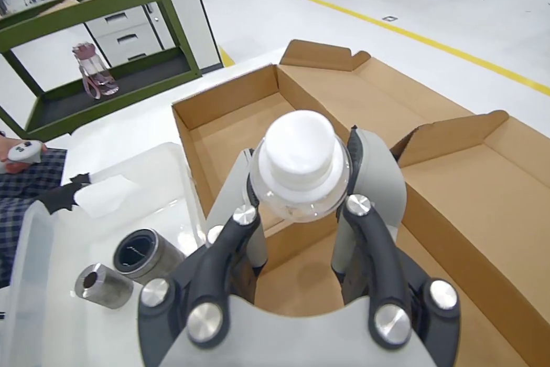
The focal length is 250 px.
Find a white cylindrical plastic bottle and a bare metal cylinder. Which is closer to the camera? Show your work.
White cylindrical plastic bottle: pixel (301, 165), depth ≈ 8.7 cm
Bare metal cylinder: pixel (98, 284), depth ≈ 26.4 cm
Depths: 8.7 < 26.4
Answer: white cylindrical plastic bottle
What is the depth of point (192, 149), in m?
0.420
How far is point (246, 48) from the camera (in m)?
2.165
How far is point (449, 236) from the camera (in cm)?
24.6
